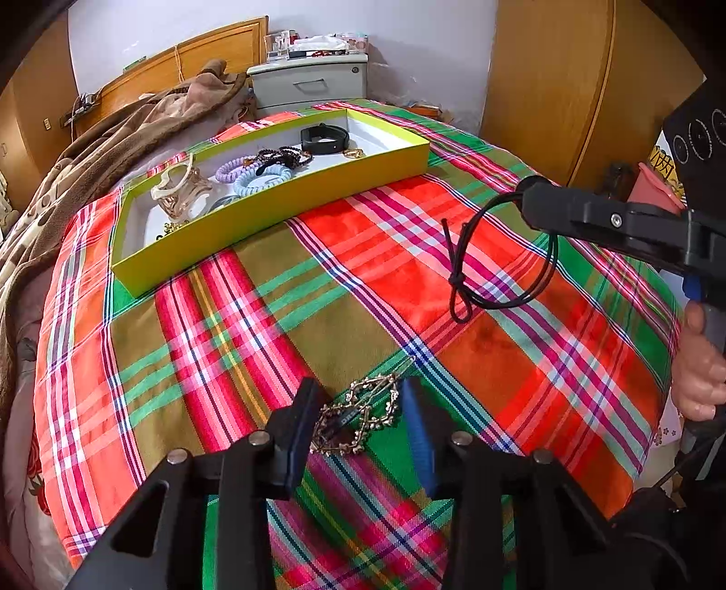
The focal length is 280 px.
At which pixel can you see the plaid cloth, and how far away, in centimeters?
[254, 345], 13.7 centimeters

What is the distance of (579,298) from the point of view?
159 millimetres

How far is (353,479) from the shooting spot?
0.320ft

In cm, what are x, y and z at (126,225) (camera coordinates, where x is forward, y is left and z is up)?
(18.3, 21.6, 6.8)

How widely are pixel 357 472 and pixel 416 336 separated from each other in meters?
0.07

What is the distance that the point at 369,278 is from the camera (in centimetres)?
16.5

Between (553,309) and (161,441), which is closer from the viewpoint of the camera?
(161,441)

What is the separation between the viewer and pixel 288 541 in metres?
0.08

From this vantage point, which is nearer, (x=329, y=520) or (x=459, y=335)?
(x=329, y=520)

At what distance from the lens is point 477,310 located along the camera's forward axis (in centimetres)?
15.0

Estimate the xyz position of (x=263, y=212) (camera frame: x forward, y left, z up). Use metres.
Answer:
(0.182, 0.069, 0.059)

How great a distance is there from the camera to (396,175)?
9.08 inches

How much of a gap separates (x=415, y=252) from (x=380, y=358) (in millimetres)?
79

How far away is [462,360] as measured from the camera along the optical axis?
132 millimetres

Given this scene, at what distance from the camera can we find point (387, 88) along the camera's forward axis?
38.35 inches

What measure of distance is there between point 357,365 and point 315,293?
5.0cm

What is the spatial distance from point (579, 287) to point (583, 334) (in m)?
0.04

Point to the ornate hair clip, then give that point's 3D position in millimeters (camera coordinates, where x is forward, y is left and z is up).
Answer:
[358,416], at (116, 2, -54)

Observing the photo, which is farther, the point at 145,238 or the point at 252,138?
the point at 252,138
